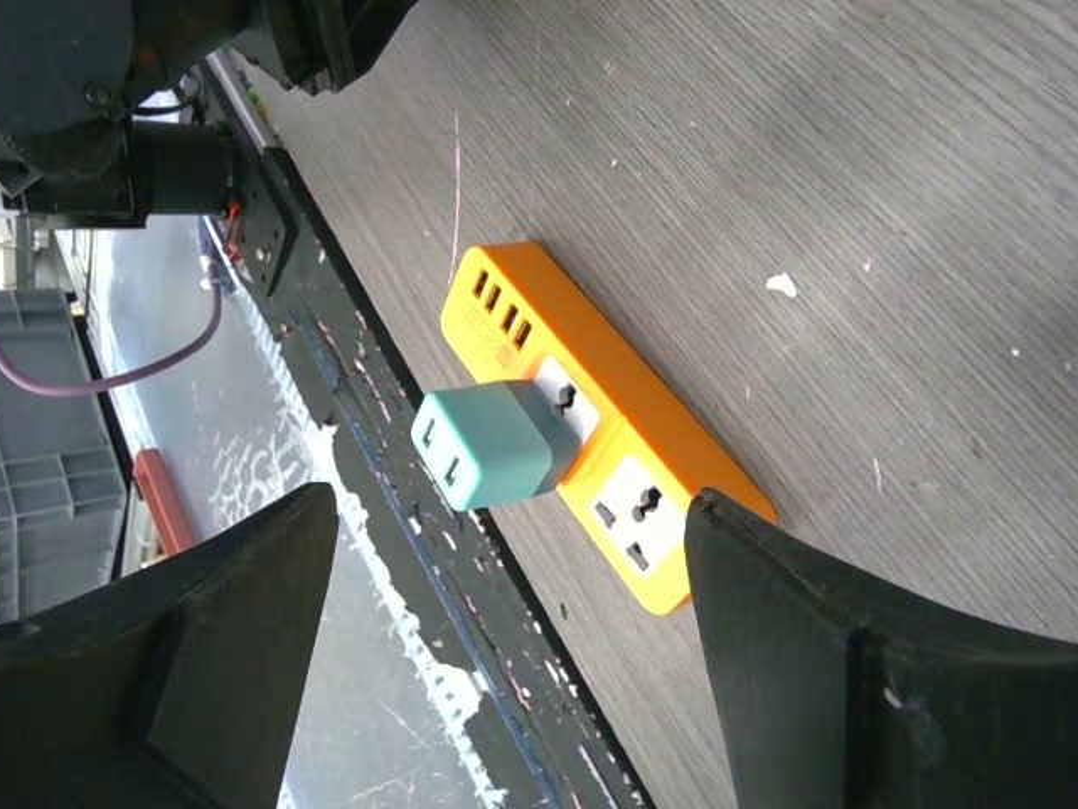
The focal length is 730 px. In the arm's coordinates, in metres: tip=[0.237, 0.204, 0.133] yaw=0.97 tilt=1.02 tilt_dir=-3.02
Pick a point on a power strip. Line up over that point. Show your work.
Power strip: pixel (526, 329)
Where the gripper would land: (798, 421)
Gap right in the image ≈ -0.100 m
Gap up in the image ≈ 0.026 m
Image right, in the arm's axes = (cos(yaw), sin(yaw)) = (cos(0.97), sin(0.97)) = (0.565, 0.825)
Image up, in the arm's axes = (-sin(yaw), cos(yaw)) = (-0.825, 0.565)
Move = gap right × image right + gap up × image up = -0.100 × (0.565, 0.825) + 0.026 × (-0.825, 0.565) = (-0.078, -0.068) m
New position = tip + move = (0.237, 0.204) + (-0.078, -0.068) = (0.159, 0.136) m
Length of the move = √((-0.078)² + (-0.068)²) = 0.103 m
Lined up before the move (within 0.02 m)? 0.103 ≥ 0.02, so no
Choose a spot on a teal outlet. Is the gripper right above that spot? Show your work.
Teal outlet: pixel (496, 447)
Where the gripper would land: (798, 421)
Gap right in the image ≈ -0.075 m
Gap up in the image ≈ -0.011 m
Image right, in the arm's axes = (cos(yaw), sin(yaw)) = (cos(0.97), sin(0.97)) = (0.565, 0.825)
Image up, in the arm's axes = (-sin(yaw), cos(yaw)) = (-0.825, 0.565)
Move = gap right × image right + gap up × image up = -0.075 × (0.565, 0.825) + (-0.011) × (-0.825, 0.565) = (-0.033, -0.068) m
New position = tip + move = (0.237, 0.204) + (-0.033, -0.068) = (0.204, 0.136) m
Length of the move = √((-0.033)² + (-0.068)²) = 0.076 m
Lined up (within 0.02 m)? 0.076 ≥ 0.02, so no
